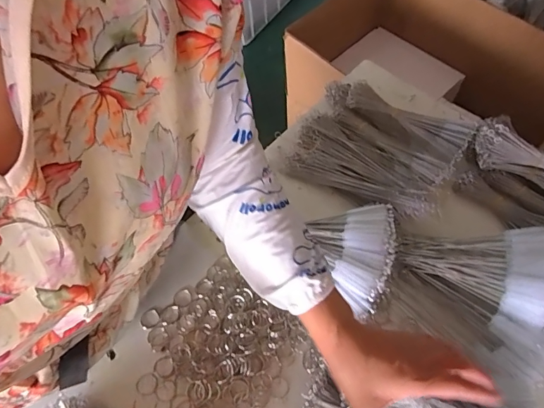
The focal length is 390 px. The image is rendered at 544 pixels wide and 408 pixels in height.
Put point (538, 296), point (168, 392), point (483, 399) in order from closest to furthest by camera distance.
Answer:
1. point (483, 399)
2. point (538, 296)
3. point (168, 392)

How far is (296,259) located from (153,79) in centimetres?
20.3

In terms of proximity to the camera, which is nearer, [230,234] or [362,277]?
[230,234]

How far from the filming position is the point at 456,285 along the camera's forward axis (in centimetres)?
49.4

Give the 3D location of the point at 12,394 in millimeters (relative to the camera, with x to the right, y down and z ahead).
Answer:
(-222, 164, 356)

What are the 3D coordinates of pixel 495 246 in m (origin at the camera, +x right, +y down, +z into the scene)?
(0.294, 0.057, 0.495)

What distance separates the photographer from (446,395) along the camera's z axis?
1.044 feet

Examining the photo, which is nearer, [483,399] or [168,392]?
[483,399]

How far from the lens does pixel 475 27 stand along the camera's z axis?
3.297 ft

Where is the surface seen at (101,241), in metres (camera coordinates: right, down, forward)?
(-0.097, 0.022, 0.236)

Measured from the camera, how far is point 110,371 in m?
0.503

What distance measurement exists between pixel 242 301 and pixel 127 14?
0.392 meters

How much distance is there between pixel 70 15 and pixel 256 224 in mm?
219

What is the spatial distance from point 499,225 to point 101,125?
1.796 ft

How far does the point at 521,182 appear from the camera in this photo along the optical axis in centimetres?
56.7

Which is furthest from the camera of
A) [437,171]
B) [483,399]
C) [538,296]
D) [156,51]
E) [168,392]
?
[437,171]

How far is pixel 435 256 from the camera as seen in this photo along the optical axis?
50.7 centimetres

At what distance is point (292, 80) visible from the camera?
957mm

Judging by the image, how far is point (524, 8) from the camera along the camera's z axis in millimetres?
1198

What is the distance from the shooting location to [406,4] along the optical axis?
3.652 ft

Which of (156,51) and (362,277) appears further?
(362,277)

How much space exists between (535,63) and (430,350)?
2.781 ft

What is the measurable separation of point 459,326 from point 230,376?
0.970 feet
